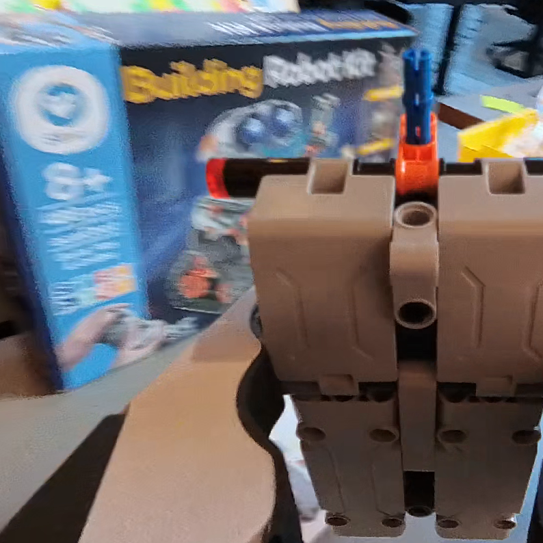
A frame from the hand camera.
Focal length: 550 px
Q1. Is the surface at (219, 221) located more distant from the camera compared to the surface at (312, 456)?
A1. Yes

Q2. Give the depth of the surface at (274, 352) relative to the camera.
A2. Roughly 107 millimeters

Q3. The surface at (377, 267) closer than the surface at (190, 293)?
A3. Yes

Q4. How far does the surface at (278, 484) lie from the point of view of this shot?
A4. Roughly 77 millimeters

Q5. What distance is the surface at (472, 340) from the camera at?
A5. Roughly 92 millimeters

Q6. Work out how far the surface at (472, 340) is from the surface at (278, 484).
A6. Roughly 41 millimeters

